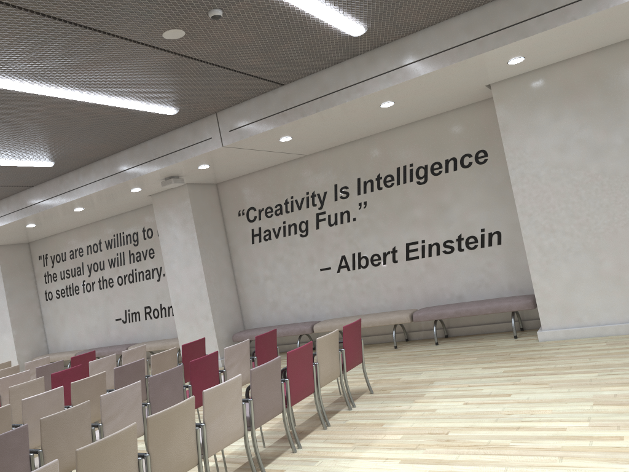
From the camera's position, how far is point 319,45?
239 inches

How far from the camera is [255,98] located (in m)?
7.49

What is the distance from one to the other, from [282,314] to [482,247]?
13.2 feet

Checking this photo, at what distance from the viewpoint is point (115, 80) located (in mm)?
5921

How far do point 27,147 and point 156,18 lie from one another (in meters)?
4.09

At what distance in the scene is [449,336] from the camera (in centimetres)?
873

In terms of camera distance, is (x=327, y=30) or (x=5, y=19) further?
(x=327, y=30)

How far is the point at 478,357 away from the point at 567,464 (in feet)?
11.2

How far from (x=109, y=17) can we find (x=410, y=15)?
119 inches

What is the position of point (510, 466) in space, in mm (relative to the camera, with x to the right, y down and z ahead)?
(1373, 1611, 3824)

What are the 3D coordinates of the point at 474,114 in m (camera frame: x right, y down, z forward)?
(2.45, -1.86, 8.33)

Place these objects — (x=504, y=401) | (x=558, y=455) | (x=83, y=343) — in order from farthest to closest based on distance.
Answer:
(x=83, y=343), (x=504, y=401), (x=558, y=455)

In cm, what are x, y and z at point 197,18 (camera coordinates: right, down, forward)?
(-105, -195, 487)

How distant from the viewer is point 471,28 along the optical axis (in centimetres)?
595

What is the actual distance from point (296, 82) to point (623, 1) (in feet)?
12.2

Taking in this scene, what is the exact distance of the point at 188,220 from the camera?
1038 cm

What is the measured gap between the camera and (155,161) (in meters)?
8.57

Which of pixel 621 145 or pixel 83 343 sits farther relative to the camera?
pixel 83 343

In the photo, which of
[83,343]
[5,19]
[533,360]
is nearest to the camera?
[5,19]

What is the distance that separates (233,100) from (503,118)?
3669 mm

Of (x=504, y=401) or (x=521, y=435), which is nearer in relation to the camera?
(x=521, y=435)

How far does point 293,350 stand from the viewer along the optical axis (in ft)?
16.6

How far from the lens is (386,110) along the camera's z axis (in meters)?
7.63
